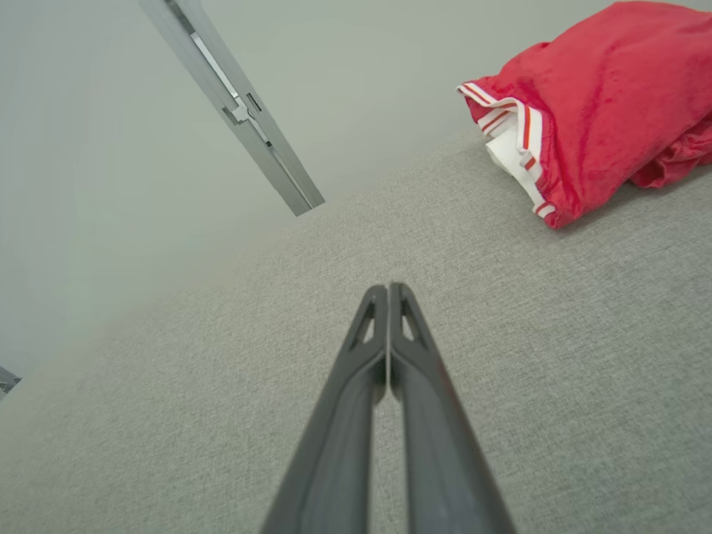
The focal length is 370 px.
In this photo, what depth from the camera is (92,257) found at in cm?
84.7

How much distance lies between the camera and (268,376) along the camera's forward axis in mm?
265

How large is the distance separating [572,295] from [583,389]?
2.16 inches

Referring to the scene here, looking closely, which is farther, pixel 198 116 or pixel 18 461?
pixel 198 116

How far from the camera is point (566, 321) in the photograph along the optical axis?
0.190 metres

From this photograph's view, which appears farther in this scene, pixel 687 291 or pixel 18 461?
pixel 18 461

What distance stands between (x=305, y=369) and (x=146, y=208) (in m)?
0.696

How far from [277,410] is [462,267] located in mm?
156

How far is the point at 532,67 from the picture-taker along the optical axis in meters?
0.269

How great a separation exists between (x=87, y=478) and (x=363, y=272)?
0.269 meters

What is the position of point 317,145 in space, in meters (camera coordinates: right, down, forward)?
(-0.076, -0.242, 0.734)

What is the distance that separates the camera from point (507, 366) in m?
0.190

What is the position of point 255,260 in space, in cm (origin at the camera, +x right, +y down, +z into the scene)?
(-11.4, -0.7, 42.2)

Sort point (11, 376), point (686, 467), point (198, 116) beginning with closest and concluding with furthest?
point (686, 467) < point (198, 116) < point (11, 376)

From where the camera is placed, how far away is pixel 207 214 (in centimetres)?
80.5

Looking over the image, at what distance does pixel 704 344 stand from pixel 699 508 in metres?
0.069

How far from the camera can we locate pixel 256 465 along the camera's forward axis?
0.719ft

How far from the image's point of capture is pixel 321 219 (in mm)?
425

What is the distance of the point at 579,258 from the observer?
0.699 ft

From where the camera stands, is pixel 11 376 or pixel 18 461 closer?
pixel 18 461

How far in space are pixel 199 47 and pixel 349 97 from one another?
0.266 m

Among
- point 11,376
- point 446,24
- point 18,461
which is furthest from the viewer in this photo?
point 11,376

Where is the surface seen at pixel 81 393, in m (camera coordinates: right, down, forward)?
(-0.290, 0.134, 0.394)
